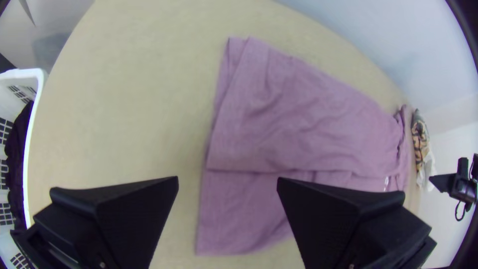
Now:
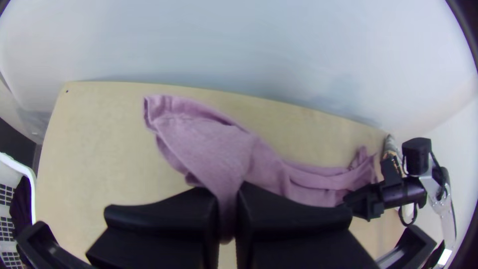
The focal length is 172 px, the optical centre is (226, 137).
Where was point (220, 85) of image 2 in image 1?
[289, 7]
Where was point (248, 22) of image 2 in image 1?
out of view
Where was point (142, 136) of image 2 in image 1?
[216, 21]
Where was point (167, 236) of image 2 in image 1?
on the gripper
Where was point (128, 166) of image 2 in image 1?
[198, 44]
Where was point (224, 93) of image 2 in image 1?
[296, 13]
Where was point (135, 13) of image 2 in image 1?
out of view
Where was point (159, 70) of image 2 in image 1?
out of view
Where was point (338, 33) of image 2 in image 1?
out of view
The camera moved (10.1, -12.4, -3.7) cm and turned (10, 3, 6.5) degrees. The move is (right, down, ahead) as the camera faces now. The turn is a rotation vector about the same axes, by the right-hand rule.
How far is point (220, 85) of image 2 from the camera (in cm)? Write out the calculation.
Match in image 1: (289, 7)
Lens distortion: too large to triangulate
Depth ~ 35.0 cm
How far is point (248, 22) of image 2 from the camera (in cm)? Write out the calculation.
Match in image 1: out of view, so can't triangulate
Depth ~ 22.0 cm
